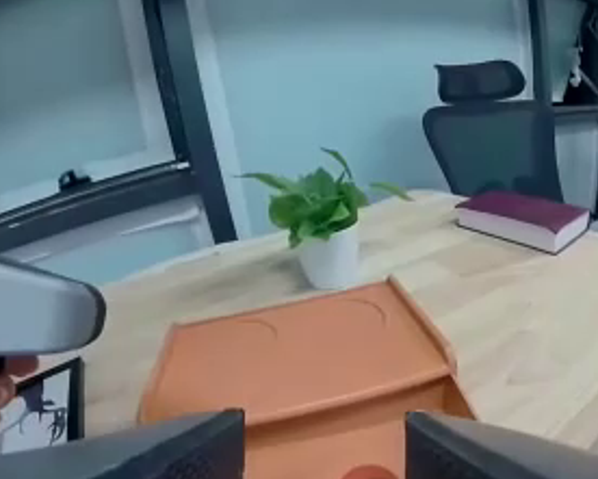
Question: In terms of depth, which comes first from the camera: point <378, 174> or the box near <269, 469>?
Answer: the box near <269, 469>

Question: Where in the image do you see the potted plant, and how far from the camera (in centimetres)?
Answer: <321, 222>, 44.1 cm

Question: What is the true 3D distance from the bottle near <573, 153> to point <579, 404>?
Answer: not in this picture

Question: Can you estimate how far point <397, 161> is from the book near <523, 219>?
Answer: 85.2 cm

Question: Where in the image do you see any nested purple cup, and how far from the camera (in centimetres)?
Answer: not in view

